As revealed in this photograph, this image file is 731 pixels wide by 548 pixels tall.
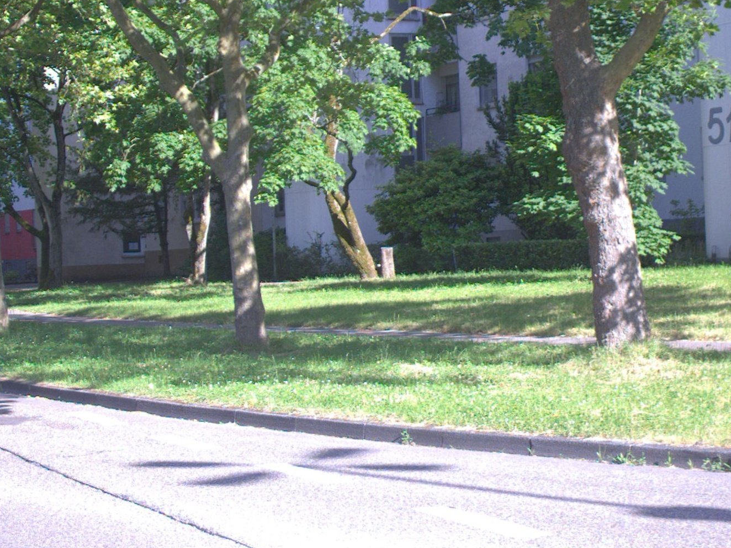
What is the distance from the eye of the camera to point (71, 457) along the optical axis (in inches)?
589

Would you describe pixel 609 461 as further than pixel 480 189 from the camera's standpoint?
No

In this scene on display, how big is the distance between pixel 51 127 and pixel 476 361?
50.3 meters

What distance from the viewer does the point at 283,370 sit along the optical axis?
71.1 ft

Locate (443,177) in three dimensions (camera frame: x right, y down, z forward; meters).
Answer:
(2.21, -2.72, 53.79)

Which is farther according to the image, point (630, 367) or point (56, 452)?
point (630, 367)

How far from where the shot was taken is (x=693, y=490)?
12045 mm

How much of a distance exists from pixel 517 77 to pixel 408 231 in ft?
21.5

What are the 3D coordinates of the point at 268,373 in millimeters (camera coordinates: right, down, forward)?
(-1037, 1063, 20247)

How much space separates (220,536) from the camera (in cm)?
1048

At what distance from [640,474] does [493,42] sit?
4770 cm

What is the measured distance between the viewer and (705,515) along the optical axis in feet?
35.5

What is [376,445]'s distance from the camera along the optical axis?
1529 centimetres

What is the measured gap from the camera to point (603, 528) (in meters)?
10.4

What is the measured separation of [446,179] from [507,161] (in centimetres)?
211

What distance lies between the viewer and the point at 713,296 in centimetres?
3023

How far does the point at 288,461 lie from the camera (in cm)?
1411

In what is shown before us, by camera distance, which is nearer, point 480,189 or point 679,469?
point 679,469

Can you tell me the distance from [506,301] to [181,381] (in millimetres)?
14109

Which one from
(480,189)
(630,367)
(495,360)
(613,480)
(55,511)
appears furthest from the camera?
(480,189)

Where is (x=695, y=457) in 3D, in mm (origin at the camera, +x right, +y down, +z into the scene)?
(2328, 1284, 13374)

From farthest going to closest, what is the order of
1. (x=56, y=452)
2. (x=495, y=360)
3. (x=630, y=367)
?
1. (x=495, y=360)
2. (x=630, y=367)
3. (x=56, y=452)

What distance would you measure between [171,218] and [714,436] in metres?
61.6
